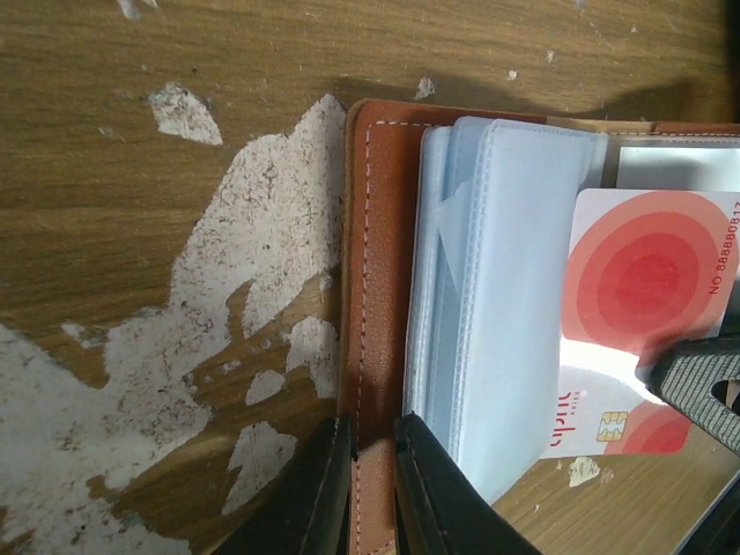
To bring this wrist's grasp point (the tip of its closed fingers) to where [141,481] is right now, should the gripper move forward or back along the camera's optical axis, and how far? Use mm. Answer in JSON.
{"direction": "back", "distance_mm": 21}

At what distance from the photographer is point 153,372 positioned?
71 mm

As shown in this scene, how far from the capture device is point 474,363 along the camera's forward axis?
9.6cm

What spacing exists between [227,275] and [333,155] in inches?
1.12

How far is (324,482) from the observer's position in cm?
7.0

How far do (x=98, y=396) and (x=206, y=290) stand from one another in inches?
0.86

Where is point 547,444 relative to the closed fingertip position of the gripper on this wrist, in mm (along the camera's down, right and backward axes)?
(15, 54, -42)

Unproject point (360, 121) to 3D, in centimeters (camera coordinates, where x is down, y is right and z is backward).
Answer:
(-2.8, -0.1, -7.8)

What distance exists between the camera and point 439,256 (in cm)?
8.7

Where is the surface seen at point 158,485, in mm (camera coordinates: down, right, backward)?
(34, -35, -76)

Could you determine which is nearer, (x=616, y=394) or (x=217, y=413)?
(x=217, y=413)

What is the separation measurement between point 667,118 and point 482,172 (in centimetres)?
11.7

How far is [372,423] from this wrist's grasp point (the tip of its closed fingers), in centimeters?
0.4

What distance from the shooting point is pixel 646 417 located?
0.143 meters

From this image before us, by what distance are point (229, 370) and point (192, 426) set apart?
0.011 metres

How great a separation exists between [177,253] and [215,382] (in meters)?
0.023

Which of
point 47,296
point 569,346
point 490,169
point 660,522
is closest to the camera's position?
point 47,296

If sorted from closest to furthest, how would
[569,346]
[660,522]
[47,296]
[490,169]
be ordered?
[47,296] → [490,169] → [569,346] → [660,522]

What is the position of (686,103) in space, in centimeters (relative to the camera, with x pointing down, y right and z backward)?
(-6.4, 11.4, -16.2)

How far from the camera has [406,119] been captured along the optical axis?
82 millimetres

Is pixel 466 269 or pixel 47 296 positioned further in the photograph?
pixel 466 269

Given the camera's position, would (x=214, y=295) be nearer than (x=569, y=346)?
Yes

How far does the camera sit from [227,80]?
2.67 inches

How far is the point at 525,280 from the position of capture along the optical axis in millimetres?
102

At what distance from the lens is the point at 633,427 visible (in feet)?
0.471

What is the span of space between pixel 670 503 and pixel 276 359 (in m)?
0.297

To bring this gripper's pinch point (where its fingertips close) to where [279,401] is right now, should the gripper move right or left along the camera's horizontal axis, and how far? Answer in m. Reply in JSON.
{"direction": "left", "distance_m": 0.018}
